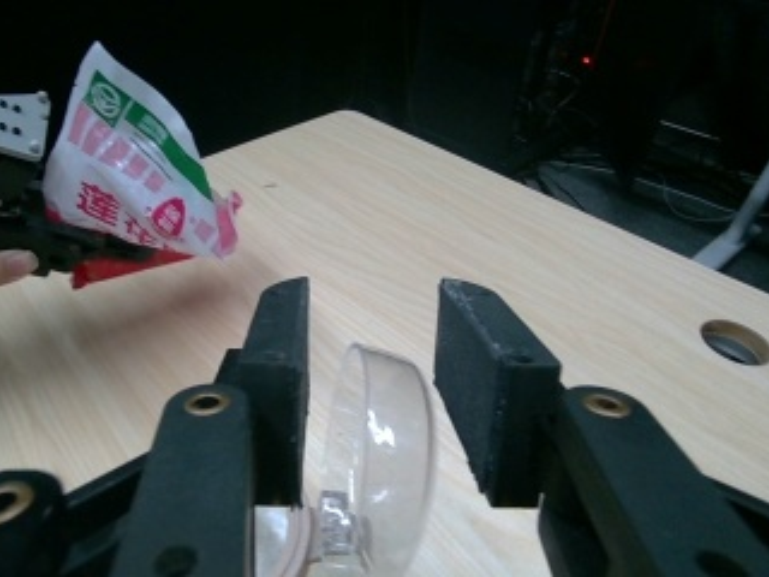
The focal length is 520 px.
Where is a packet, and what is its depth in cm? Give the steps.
Pixel: (126, 186)
Endpoints: (44, 174), (194, 142)
Size in pixels = √((194 - 44)² + (174 - 142)²) = 153 px
Actual size ≈ 9.0 cm
Distance from the camera = focal length · actual size / size in pixels = 520 · 9.0 / 153 = 30.6 cm
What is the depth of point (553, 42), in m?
1.718
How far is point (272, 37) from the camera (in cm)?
133.6
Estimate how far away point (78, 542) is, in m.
0.062
